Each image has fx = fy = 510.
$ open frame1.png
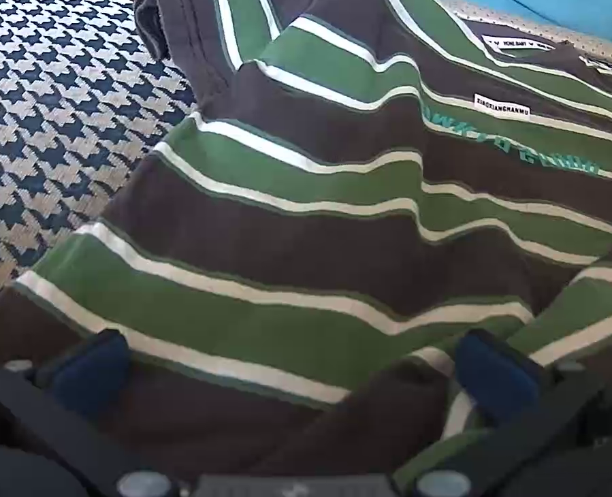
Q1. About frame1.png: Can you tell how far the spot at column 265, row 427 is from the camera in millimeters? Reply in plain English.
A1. From where the picture was taken, the spot at column 265, row 427 is about 139 mm away.

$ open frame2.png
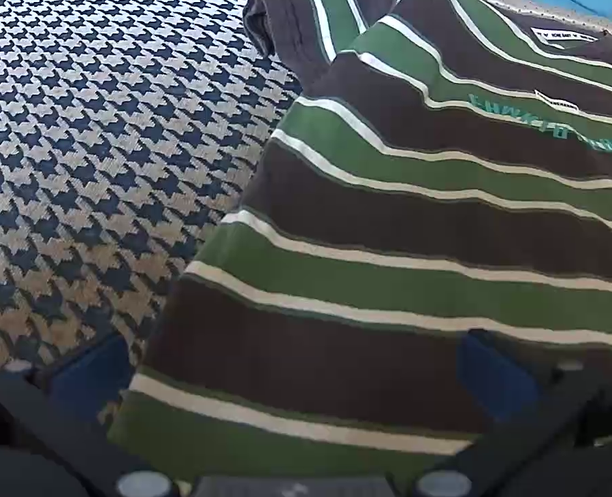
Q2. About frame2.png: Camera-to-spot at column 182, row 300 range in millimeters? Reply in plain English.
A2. The range from the camera to the spot at column 182, row 300 is 191 mm.

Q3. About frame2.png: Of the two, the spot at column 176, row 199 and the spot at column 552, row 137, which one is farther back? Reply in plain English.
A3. As for the spot at column 176, row 199 and the spot at column 552, row 137, the farther away is the spot at column 552, row 137.

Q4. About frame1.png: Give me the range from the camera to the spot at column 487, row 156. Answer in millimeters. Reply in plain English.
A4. The spot at column 487, row 156 is at a depth of 258 mm.

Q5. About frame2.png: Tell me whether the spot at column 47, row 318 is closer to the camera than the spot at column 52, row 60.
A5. Yes

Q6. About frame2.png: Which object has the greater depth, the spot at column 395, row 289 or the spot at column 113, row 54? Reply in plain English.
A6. Ranking the spot at column 395, row 289 and the spot at column 113, row 54 by depth, the farther comes out as the spot at column 113, row 54.

